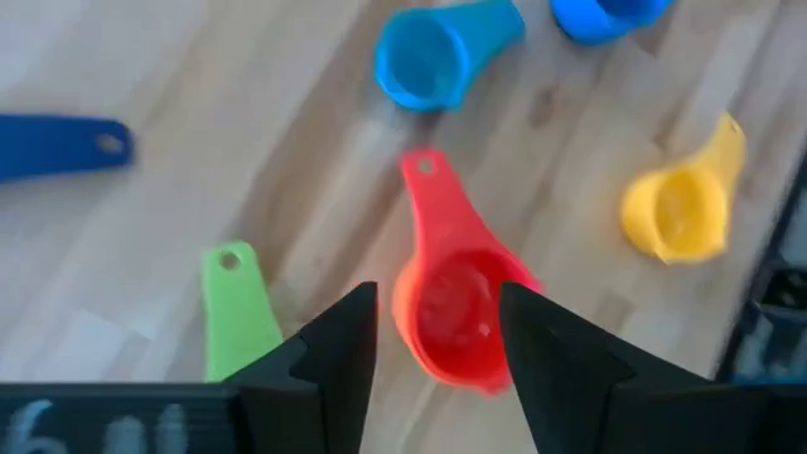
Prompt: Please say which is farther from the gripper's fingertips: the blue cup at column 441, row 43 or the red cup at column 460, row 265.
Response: blue cup

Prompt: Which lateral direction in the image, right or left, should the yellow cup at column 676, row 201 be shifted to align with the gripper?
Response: left

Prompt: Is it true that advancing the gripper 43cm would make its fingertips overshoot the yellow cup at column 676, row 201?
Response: Yes

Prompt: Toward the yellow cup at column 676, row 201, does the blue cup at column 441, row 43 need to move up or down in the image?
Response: down

